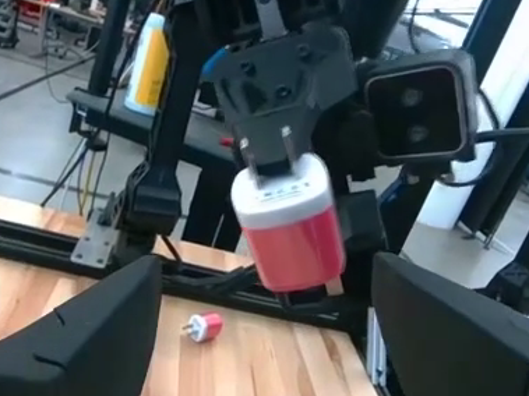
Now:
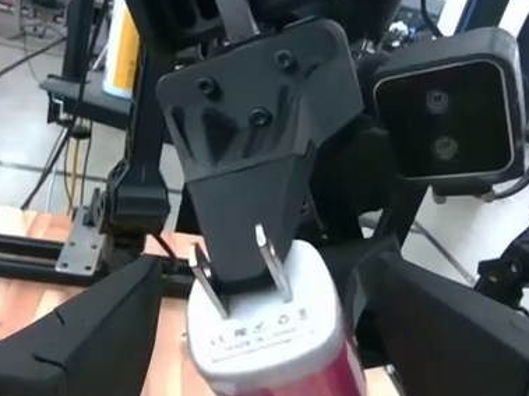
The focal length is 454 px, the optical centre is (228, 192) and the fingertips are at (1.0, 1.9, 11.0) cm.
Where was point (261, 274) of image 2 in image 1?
[283, 160]
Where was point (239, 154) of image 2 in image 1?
[268, 109]
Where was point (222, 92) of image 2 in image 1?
[257, 71]
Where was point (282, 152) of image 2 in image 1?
[298, 103]
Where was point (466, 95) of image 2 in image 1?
[432, 93]
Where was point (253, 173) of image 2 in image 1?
[278, 117]
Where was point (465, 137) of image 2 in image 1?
[430, 126]
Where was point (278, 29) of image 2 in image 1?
[300, 32]
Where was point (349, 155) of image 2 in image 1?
[345, 130]
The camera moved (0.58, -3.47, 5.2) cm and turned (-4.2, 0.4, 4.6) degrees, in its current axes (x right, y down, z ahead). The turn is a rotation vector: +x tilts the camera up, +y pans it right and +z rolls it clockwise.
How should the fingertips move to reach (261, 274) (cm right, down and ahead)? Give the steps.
Same point in image 1: (283, 160)
Lens distortion: small
Without the rotation = (283, 160) rotated by (4.2, -0.4, -4.6) degrees = (276, 122)
Parallax in y = 122 - 274 = -152 px
Pixels from centre = 122 - 192 = -70 px
Depth = (focal length × move down - pixels from centre × move ahead) / parallax = (454 × (-3.47) - (-70) × 5.2) / (-152) = (-1575.38 - (-364)) / (-152) = -1211.38 / (-152) = 8.0 cm
Right of the camera = (x - centre x) × depth / focal length = (261 - 228) × 8.0 / 454 = 0.6 cm
Down from the camera = (y - centre y) × depth / focal length = (274 - 192) × 8.0 / 454 = 1.4 cm
Offset = (right, down, depth) - fingertips = (0.6, 1.4, 8.0) - (1.0, 1.9, 11.0) = (-0.4, -0.5, -3.0) cm
Would the fingertips close on that exact spot? maybe
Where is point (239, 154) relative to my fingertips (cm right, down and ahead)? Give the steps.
Same point in image 1: (268, 109)
Lens distortion: small
Without the rotation = (268, 109) rotated by (4.2, -0.4, -4.6) degrees = (257, 71)
Parallax in y = 71 - 154 = -83 px
Pixels from centre = 71 - 192 = -121 px
Depth = (focal length × move down - pixels from centre × move ahead) / parallax = (454 × (-3.47) - (-121) × 5.2) / (-83) = (-1575.38 - (-629.2)) / (-83) = -946.18 / (-83) = 11.4 cm
Right of the camera = (x - centre x) × depth / focal length = (239 - 228) × 11.4 / 454 = 0.3 cm
Down from the camera = (y - centre y) × depth / focal length = (154 - 192) × 11.4 / 454 = -1.0 cm
Offset = (right, down, depth) - fingertips = (0.3, -1.0, 11.4) - (1.0, 1.9, 11.0) = (-0.7, -2.9, 0.4) cm
Would the fingertips close on that exact spot? no
